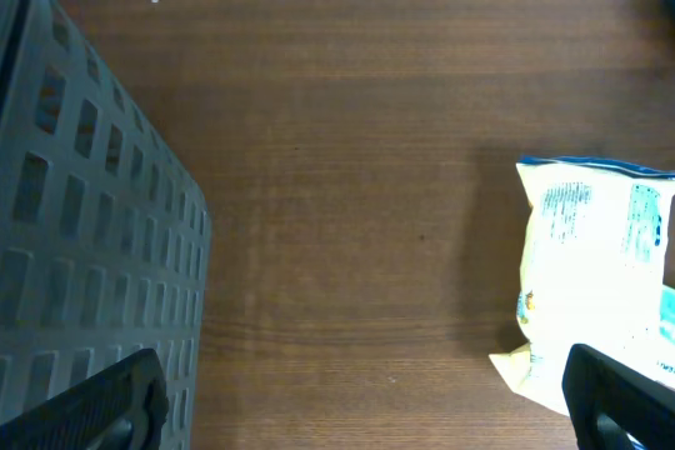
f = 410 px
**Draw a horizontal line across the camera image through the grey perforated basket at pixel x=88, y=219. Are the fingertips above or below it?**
The fingertips appear below the grey perforated basket at pixel x=88, y=219 in the camera image.

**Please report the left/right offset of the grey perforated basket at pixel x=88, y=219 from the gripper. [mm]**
Looks like 126 mm to the left.

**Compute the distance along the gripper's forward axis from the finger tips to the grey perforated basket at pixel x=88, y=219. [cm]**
9.4 cm forward.

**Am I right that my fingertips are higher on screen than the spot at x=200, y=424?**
Yes.

